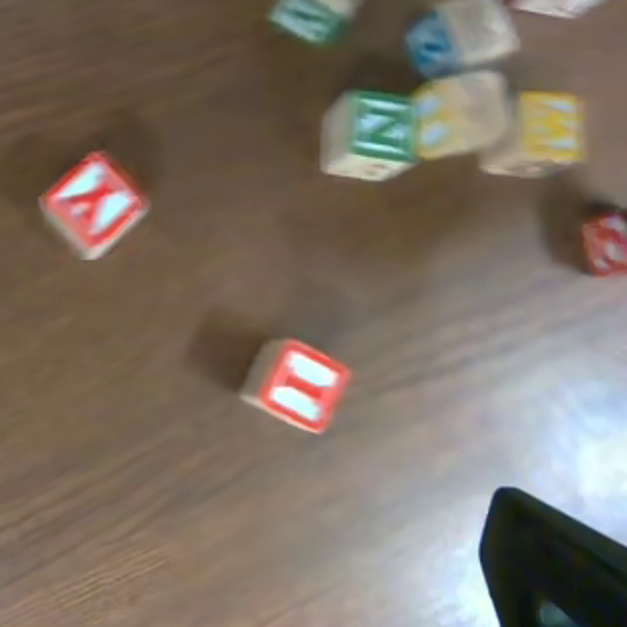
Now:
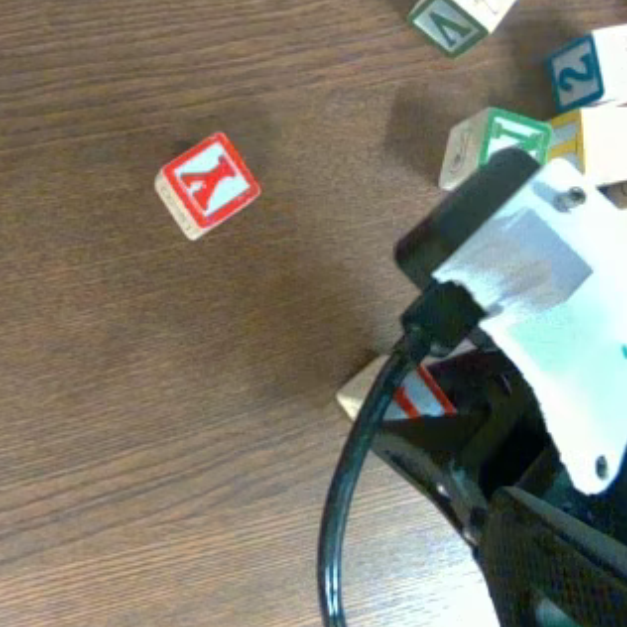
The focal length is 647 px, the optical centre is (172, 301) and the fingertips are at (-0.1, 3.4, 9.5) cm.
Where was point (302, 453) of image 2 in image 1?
[237, 450]
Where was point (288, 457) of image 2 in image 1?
[224, 456]
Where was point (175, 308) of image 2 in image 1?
[88, 330]
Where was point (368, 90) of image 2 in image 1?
[238, 89]
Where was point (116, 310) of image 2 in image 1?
[31, 340]
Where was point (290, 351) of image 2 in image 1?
[209, 354]
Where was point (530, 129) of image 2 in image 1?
[395, 106]
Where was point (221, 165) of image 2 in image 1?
[100, 184]
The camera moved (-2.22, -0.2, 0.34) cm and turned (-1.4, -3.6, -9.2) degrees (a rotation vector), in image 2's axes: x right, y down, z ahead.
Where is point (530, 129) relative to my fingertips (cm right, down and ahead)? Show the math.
Match in image 1: (395, 106)
Lens distortion: small
Without the rotation = (395, 106) rotated by (1.4, 3.6, 9.2) degrees = (474, 126)
Parallax in x = 474 − 530 = -56 px
Pixels from centre = 474 − 172 = 302 px
Depth = (focal length × move right − pixels from centre × move ahead) ÷ parallax = (647 × (-2.22) − 302 × 0.34) ÷ (-56) = (-1436.34 − 102.68) ÷ (-56) = -1539.02 ÷ (-56) = 27.5 cm
Right of the camera ≈ 15.4 cm
Down from the camera ≈ -7.4 cm
Offset = (right, down, depth) − fingertips = (15.4, -7.4, 27.5) − (-0.1, 3.4, 9.5) = (15.5, -10.8, 18.0) cm
Between the fingers? no
